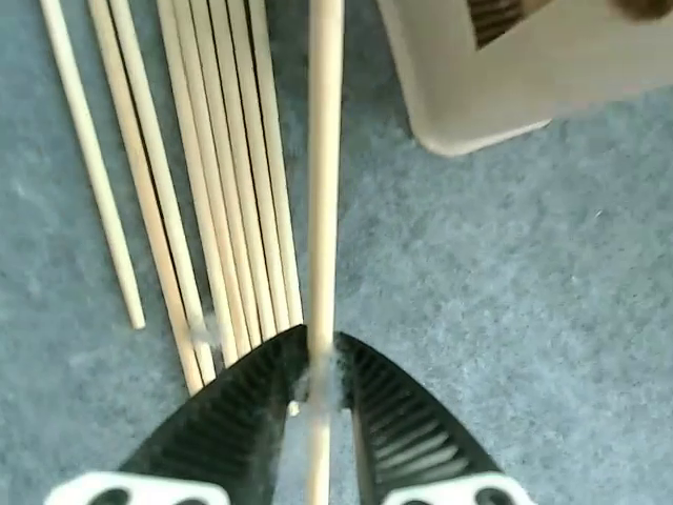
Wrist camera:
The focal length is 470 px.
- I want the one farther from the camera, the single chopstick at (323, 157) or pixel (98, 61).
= pixel (98, 61)
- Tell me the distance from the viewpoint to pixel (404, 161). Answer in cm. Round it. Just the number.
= 20
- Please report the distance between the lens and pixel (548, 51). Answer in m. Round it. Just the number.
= 0.11
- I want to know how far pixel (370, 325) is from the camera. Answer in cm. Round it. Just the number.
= 20
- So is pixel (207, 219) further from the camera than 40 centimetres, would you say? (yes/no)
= No.
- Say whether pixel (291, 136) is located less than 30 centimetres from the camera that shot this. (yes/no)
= Yes.
